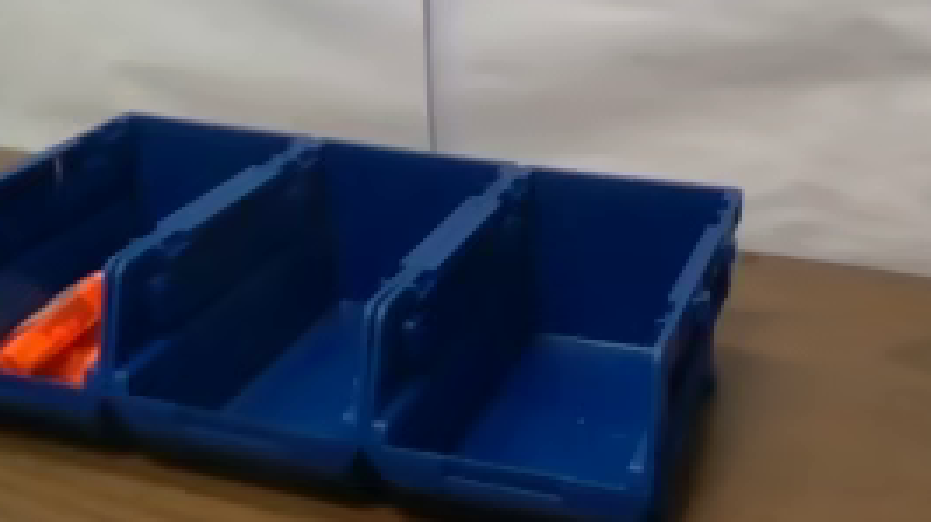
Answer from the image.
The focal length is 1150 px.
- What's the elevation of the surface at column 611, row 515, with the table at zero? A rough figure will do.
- 1 inch
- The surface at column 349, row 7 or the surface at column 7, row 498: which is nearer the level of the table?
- The surface at column 7, row 498
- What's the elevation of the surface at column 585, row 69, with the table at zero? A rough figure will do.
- 4 inches
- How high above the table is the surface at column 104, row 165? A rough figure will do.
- 3 inches
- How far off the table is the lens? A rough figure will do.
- 10 inches
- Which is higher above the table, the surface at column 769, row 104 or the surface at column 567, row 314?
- The surface at column 769, row 104
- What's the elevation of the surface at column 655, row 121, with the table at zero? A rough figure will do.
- 3 inches
